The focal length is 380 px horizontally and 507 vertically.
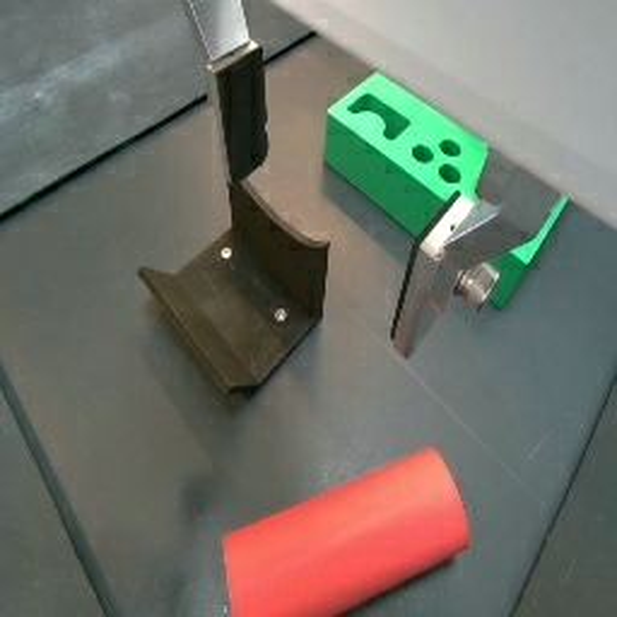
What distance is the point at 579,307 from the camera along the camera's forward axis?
0.358 meters

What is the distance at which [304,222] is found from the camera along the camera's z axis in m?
0.398

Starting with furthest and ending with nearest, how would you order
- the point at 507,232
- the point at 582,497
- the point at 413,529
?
the point at 582,497 → the point at 413,529 → the point at 507,232

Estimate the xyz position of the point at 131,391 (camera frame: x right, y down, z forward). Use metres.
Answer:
(-0.140, 0.051, 0.307)

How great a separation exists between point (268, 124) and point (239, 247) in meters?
0.167

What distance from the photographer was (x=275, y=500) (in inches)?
10.74

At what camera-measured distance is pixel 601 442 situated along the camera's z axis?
0.933ft

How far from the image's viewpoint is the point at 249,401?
307 millimetres

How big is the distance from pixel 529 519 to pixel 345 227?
9.81 inches

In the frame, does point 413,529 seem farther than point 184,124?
No

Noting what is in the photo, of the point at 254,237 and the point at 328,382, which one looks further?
the point at 254,237

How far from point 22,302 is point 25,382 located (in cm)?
6.7

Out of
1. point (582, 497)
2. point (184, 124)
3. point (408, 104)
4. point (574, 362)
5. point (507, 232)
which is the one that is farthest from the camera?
point (184, 124)

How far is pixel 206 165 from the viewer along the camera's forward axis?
436 mm

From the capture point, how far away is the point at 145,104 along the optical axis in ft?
1.481

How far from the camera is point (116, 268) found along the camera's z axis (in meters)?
0.364

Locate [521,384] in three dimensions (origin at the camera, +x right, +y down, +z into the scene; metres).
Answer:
(0.189, 0.049, 0.320)

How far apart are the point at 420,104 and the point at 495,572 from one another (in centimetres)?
34.6

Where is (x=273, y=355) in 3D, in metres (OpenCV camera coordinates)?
(-0.024, 0.030, 0.318)

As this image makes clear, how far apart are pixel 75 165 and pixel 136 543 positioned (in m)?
0.321

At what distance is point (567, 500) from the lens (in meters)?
0.268

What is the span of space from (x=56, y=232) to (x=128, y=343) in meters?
0.141
